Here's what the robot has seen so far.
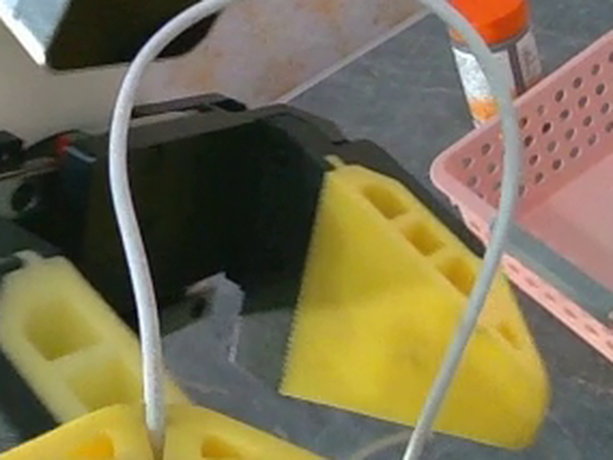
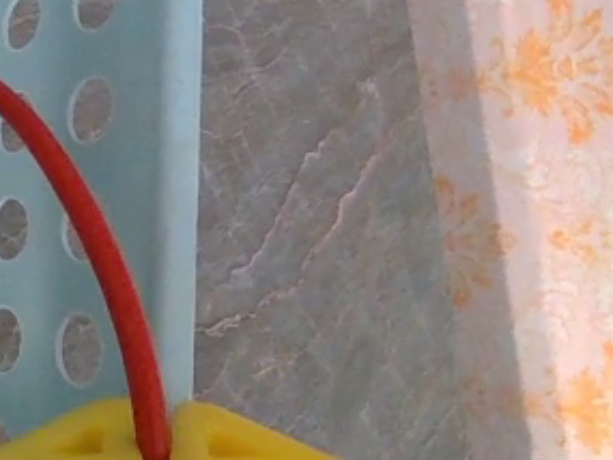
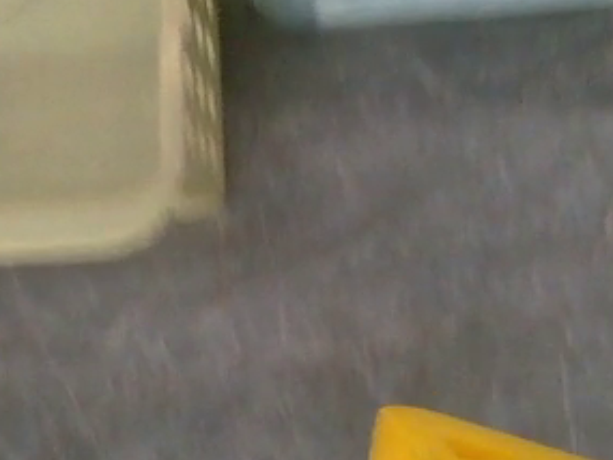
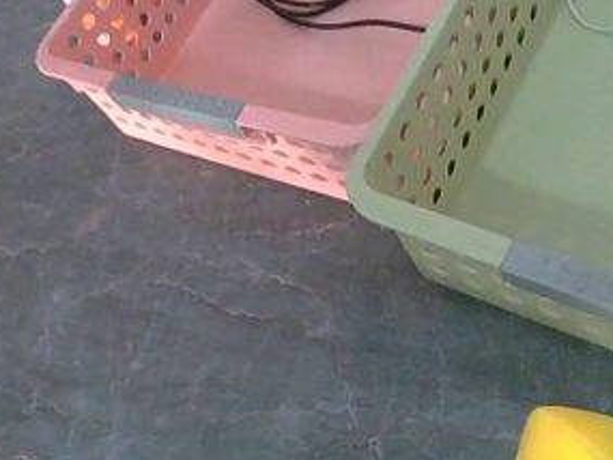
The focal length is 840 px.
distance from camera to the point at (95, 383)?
41.1 centimeters

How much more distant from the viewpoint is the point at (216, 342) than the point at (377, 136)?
8.2 centimeters

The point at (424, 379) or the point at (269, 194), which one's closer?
The point at (424, 379)

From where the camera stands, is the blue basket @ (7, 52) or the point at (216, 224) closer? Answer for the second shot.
The blue basket @ (7, 52)

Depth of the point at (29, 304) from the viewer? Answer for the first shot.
11.9 centimeters

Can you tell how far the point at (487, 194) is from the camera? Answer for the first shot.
55.2 centimeters

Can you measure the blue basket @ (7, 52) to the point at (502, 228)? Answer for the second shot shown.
29.7 centimeters

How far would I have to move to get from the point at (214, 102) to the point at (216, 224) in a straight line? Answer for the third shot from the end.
3.3 centimeters

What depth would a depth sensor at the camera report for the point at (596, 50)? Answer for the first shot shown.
54.2 centimeters

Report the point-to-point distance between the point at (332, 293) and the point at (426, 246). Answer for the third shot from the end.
6.1 centimeters

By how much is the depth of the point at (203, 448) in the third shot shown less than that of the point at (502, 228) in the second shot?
12.6 centimeters

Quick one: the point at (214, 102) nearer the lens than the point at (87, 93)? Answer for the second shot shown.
No

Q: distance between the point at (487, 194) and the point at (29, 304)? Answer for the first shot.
46.0 centimeters

